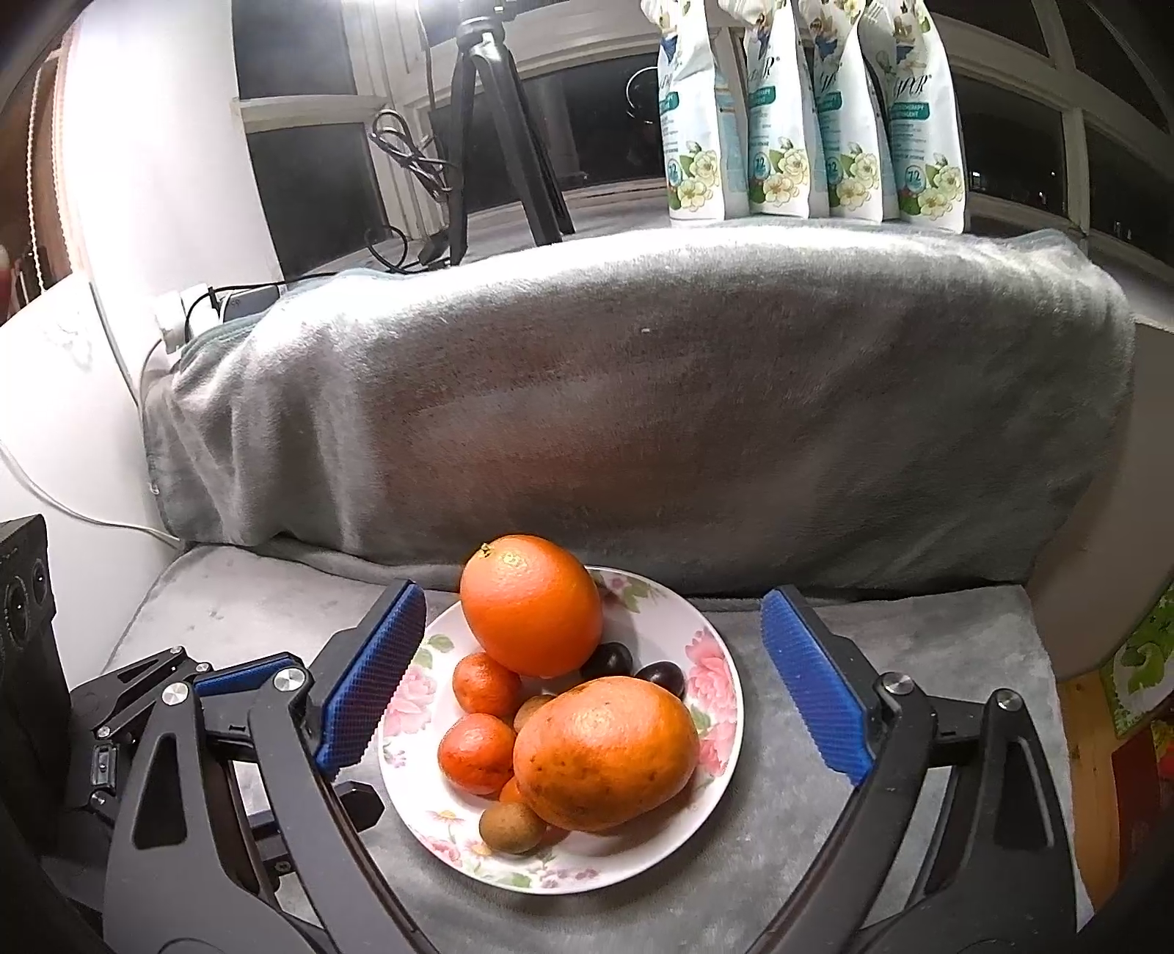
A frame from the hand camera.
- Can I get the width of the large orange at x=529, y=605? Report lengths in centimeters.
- Around 7.3 centimeters across.
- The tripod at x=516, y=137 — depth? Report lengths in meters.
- The depth is 0.213 meters.
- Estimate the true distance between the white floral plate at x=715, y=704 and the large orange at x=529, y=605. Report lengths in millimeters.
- I get 95 millimeters.
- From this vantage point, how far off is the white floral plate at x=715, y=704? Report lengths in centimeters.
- Looks like 17.6 centimeters.
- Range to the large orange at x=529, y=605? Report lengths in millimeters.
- It's roughly 184 millimeters from the lens.
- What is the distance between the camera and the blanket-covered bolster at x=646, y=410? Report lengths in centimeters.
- 19.1 centimeters, roughly.
